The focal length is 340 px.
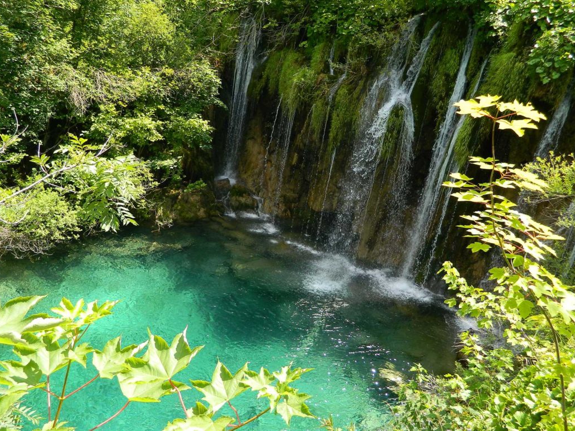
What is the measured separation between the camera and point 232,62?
41.3ft

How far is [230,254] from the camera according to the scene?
8883 mm

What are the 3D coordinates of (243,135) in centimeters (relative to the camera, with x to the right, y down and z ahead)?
(-162, -295, 1262)

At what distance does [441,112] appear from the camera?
8.12 m

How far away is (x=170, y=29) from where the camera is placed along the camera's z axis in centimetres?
1022

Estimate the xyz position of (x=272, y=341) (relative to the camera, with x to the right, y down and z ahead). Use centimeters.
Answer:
(-27, 223, 605)

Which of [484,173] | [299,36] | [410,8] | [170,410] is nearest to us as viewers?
[170,410]

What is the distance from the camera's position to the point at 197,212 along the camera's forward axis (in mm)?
10493

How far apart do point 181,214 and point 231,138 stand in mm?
4016

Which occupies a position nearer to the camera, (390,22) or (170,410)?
(170,410)

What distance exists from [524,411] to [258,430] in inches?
138

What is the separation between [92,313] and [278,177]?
10.5m

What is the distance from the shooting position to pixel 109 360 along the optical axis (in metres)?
1.04

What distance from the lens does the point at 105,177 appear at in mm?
1883

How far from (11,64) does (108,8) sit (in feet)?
13.5

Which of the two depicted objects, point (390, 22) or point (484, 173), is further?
point (390, 22)

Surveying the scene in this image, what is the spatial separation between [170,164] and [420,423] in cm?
822

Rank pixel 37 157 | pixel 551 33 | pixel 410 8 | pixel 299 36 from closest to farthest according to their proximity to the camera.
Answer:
pixel 37 157, pixel 551 33, pixel 410 8, pixel 299 36

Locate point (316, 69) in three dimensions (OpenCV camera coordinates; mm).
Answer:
(879, -4391, 10302)

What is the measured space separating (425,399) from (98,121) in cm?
890

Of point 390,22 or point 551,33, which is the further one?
point 390,22

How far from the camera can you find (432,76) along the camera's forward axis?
27.2 ft

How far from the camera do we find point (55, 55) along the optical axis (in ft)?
25.7
